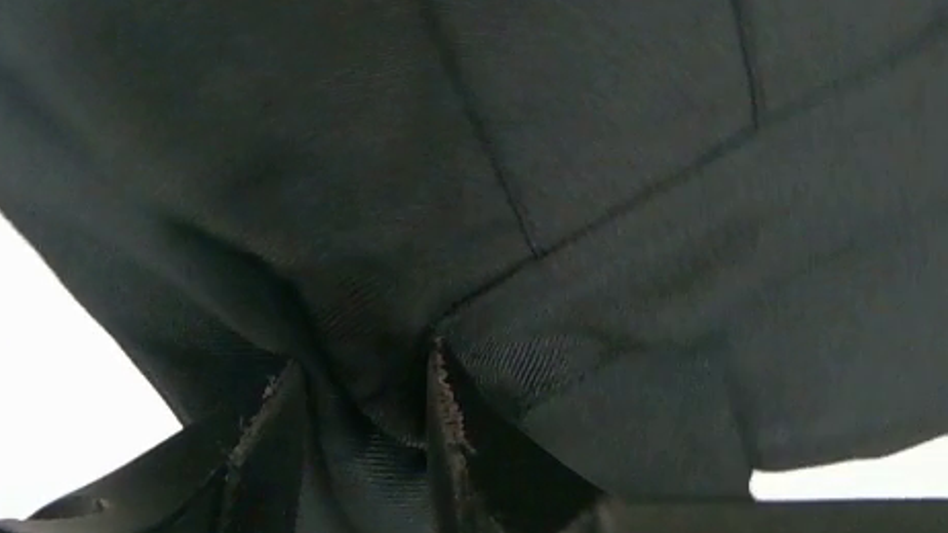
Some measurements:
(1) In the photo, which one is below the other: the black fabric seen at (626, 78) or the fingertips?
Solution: the fingertips
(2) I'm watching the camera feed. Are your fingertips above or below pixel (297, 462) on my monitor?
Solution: above
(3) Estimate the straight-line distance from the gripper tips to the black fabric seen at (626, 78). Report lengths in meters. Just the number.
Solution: 0.067
